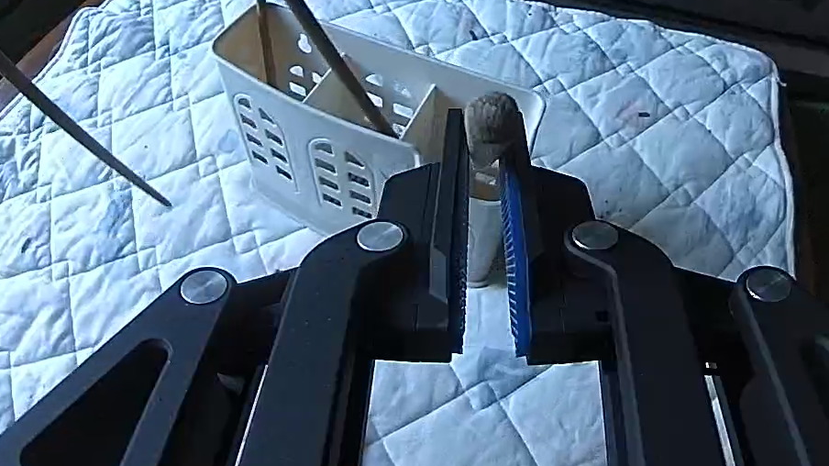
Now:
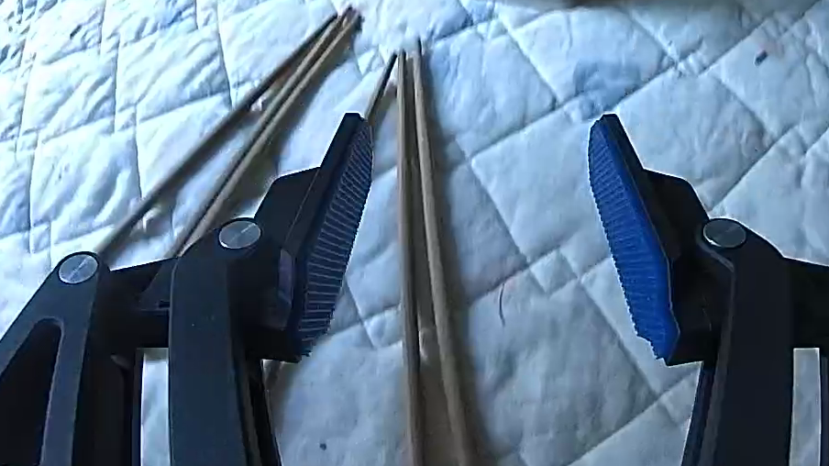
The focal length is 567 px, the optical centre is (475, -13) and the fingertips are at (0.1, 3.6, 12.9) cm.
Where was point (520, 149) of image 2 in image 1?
[425, 433]
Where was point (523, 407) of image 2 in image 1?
out of view
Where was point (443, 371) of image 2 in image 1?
out of view
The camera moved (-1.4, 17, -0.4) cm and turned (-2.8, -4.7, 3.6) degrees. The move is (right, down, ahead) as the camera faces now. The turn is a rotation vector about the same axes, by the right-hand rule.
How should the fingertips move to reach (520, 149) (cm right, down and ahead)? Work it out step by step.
In image 1: (425, 433)
Lens distortion: too large to triangulate
Depth ≈ 27.3 cm
Right of the camera ≈ 2.2 cm
Down from the camera ≈ 8.1 cm
Offset = (right, down, depth) - fingertips = (2.2, 8.1, 27.3) - (0.1, 3.6, 12.9) = (2.1, 4.5, 14.4) cm
Would the fingertips close on that exact spot? no
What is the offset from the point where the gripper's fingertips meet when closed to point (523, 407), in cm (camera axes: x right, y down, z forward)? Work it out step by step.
In image 1: out of view, so can't triangulate
Depth ≈ 17.1 cm
Right of the camera ≈ 1.8 cm
Down from the camera ≈ 16.0 cm
Offset = (right, down, depth) - fingertips = (1.8, 16.0, 17.1) - (0.1, 3.6, 12.9) = (1.7, 12.4, 4.2) cm
Would the fingertips close on that exact spot? no
